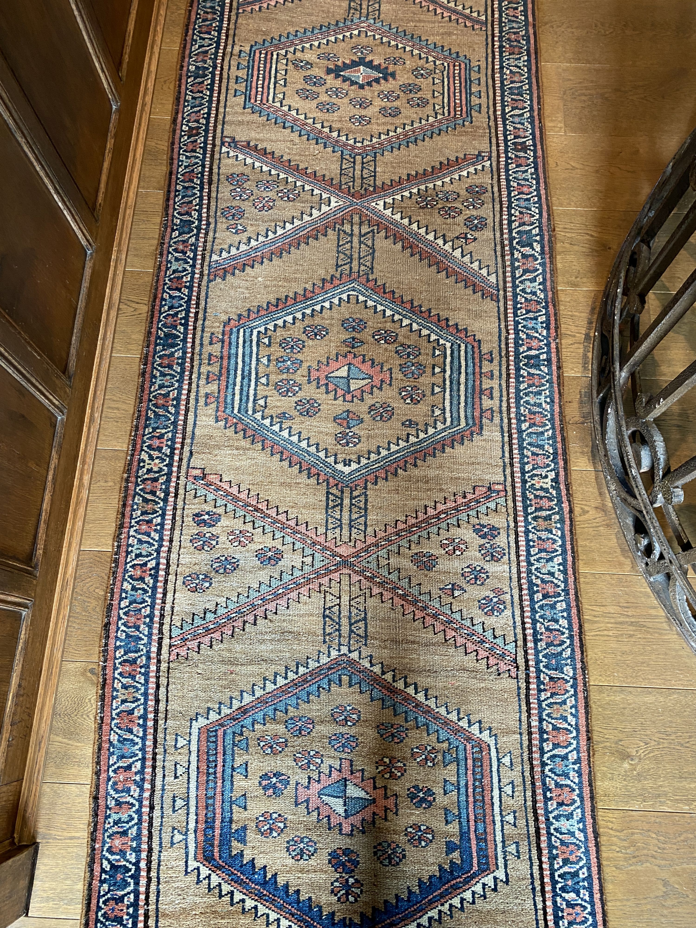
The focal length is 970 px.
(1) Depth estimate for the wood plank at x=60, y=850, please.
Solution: 1.520 meters
